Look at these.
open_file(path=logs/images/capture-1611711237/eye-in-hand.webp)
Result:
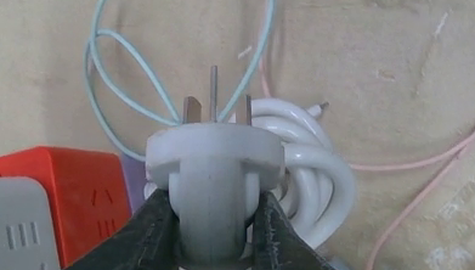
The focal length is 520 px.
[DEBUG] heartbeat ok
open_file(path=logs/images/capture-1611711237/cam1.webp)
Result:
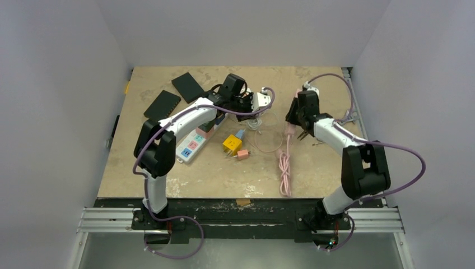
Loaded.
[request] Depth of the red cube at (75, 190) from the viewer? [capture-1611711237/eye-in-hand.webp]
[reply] 8.5 inches
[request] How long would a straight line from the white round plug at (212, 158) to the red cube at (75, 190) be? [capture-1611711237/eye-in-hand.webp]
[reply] 4.8 inches
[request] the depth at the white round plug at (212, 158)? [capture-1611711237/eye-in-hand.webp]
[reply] 4.5 inches
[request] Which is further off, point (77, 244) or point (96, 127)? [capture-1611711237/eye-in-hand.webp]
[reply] point (96, 127)
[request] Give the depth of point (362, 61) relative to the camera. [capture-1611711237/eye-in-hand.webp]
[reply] 10.3 inches
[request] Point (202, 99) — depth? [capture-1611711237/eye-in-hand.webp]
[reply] 11.1 inches
